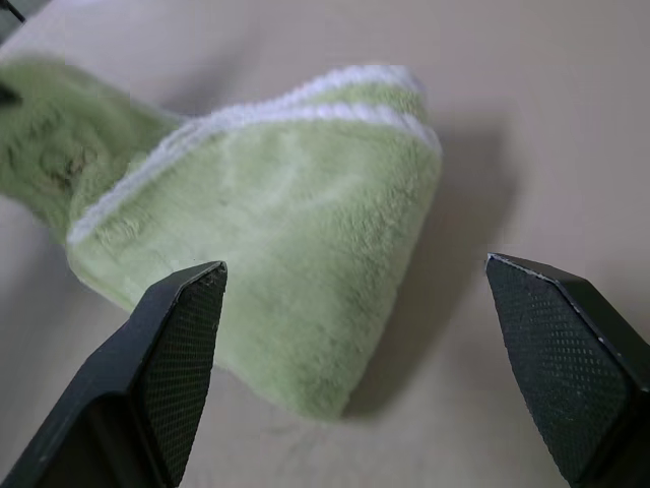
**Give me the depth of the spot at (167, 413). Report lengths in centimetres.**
Close to 6.5 cm.

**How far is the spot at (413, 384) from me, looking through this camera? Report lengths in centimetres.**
12.5 cm from the camera.

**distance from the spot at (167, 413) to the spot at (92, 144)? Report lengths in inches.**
Around 7.5 in, point to point.

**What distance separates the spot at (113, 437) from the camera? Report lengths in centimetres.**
It's 5.7 cm away.

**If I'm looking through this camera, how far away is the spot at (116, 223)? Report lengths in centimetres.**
Maybe 18.3 cm.

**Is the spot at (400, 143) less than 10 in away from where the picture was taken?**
yes

